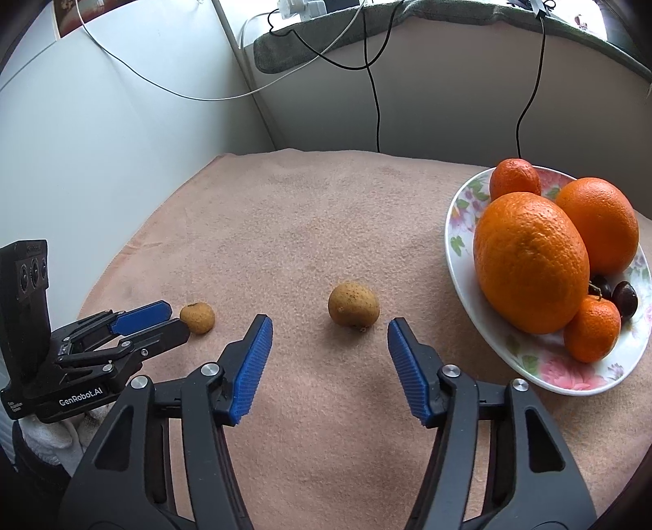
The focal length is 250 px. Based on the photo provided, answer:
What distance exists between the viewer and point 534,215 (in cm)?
7.5

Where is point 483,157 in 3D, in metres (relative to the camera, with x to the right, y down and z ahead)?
(0.243, -0.155, 0.312)

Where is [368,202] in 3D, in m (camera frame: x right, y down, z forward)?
(0.037, -0.049, 0.217)

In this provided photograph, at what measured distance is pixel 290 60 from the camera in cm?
33.9

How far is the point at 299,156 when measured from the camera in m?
0.31

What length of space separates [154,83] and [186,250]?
29.5 cm

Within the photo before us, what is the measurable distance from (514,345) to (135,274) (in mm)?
377

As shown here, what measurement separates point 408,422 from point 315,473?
56 millimetres

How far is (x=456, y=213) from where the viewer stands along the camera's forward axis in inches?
5.67

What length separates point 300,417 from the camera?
118 millimetres

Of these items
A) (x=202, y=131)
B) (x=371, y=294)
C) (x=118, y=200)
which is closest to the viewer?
(x=371, y=294)

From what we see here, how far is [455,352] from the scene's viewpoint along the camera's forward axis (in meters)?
0.12

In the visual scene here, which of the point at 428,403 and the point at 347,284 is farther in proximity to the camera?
the point at 347,284

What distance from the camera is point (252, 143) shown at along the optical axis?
0.49m

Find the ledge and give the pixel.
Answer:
(448, 11)

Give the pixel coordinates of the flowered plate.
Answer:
(542,366)

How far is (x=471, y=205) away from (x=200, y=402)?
183 millimetres

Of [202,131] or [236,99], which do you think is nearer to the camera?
[202,131]

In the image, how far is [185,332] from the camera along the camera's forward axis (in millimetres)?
150
